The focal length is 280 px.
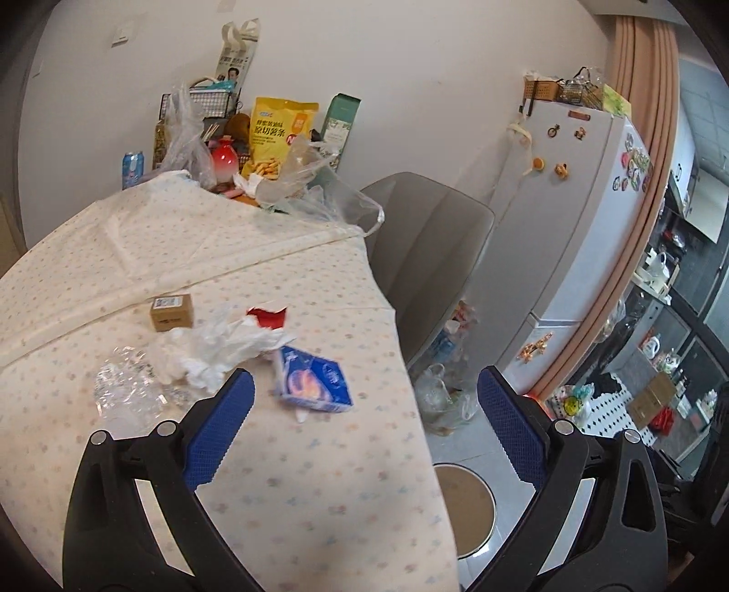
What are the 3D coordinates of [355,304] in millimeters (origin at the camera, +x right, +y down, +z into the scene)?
(-12, 19, 399)

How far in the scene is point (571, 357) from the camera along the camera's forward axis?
1103 mm

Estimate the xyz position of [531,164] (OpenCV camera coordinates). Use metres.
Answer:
(0.680, -0.515, 0.903)

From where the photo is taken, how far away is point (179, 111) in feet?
1.670

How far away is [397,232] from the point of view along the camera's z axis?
83.7cm

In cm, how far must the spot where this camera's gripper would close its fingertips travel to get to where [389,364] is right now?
19.4

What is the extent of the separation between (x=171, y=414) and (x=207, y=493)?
77mm

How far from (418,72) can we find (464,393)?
1.292 m

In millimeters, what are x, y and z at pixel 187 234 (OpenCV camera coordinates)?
(-316, -102, 423)

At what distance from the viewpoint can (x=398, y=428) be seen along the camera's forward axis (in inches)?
9.57

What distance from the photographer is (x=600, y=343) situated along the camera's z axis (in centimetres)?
122.5

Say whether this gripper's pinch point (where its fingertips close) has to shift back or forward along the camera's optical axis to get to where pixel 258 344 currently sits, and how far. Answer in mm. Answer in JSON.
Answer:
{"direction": "forward", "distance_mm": 74}

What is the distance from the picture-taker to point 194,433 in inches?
2.49

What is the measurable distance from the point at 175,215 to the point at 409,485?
1.864 ft

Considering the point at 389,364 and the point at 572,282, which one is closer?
the point at 389,364

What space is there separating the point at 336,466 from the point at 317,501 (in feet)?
0.119

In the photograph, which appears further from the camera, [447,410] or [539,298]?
[447,410]

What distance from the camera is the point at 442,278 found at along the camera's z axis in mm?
688

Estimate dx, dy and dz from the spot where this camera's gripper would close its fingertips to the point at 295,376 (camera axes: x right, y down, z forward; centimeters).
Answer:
(-5.5, 3.4, 8.4)

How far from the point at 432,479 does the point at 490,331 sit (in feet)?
3.451

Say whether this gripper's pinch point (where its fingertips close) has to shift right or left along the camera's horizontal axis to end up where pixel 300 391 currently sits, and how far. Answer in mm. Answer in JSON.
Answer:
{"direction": "left", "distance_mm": 50}

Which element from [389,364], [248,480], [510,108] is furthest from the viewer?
[510,108]

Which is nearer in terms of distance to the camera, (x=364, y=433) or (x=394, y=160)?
(x=364, y=433)

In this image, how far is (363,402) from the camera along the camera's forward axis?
26.0 centimetres

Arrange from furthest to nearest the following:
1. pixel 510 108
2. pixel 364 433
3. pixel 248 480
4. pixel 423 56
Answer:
pixel 510 108 → pixel 423 56 → pixel 364 433 → pixel 248 480

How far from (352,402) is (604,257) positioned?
3.818 feet

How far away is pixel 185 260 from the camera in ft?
1.182
